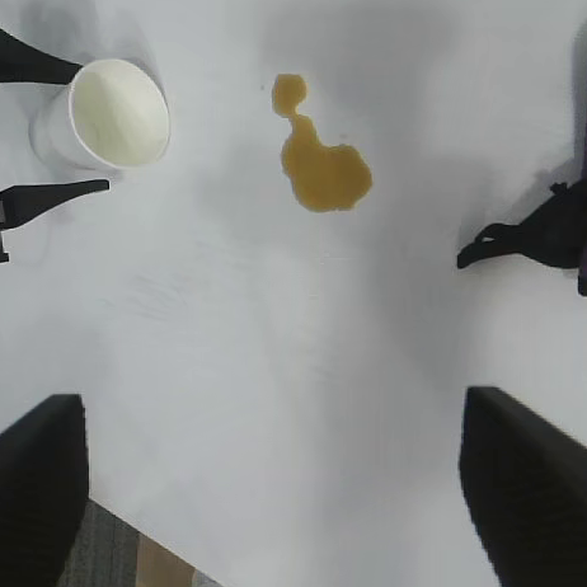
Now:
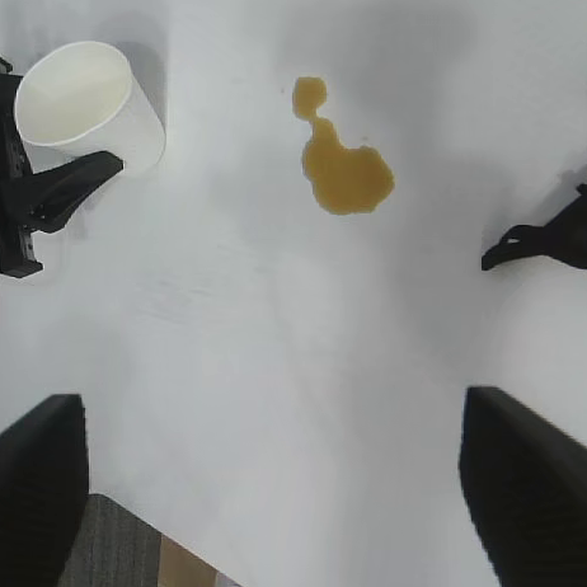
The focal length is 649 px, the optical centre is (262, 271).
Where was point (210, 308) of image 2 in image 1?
[188, 304]
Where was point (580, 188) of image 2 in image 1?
[553, 188]
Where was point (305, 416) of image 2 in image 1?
[283, 412]
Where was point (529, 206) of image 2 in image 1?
[503, 205]
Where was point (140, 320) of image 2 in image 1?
[118, 317]
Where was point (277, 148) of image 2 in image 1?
[257, 144]
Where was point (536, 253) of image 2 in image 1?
[511, 251]
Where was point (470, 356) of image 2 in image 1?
[446, 353]
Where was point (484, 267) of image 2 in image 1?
[460, 265]
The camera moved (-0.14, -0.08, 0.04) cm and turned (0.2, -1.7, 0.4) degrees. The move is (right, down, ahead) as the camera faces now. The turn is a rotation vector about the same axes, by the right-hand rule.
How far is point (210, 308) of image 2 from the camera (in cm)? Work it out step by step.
In image 1: (188, 304)
Lens distortion: small
Without the rotation = (188, 304) rotated by (-0.2, 1.7, -0.4) degrees = (208, 307)
Shift in x = 208 - 210 = -2 px, too small to triangulate
Depth ≈ 42.8 cm
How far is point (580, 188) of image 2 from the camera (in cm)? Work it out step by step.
In image 1: (553, 188)
Lens distortion: small
Without the rotation = (553, 188) rotated by (-0.2, 1.7, -0.4) degrees = (576, 187)
Shift in x = 576 - 580 = -4 px, too small to triangulate
Depth ≈ 26.8 cm
